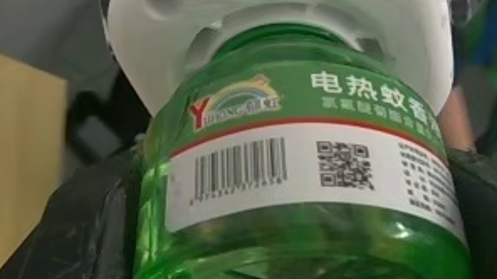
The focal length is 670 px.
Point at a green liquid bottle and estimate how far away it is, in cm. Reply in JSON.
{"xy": [301, 236], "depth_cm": 6.7}
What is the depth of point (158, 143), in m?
0.083
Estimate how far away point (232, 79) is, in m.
0.081
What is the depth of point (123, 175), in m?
0.082
